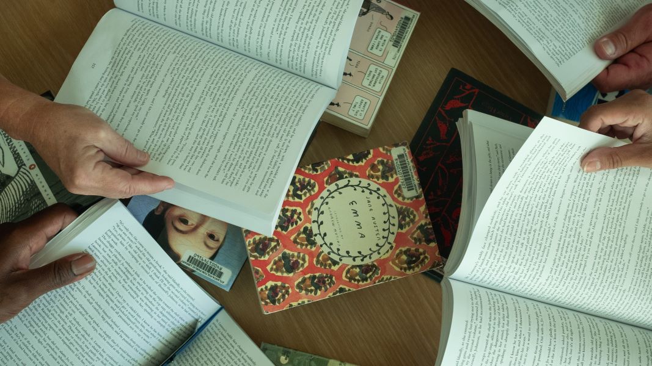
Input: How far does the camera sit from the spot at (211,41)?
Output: 0.607 metres
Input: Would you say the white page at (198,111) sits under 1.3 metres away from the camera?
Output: Yes
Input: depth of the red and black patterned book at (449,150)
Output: 0.637 metres
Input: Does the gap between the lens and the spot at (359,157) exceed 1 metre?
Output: No
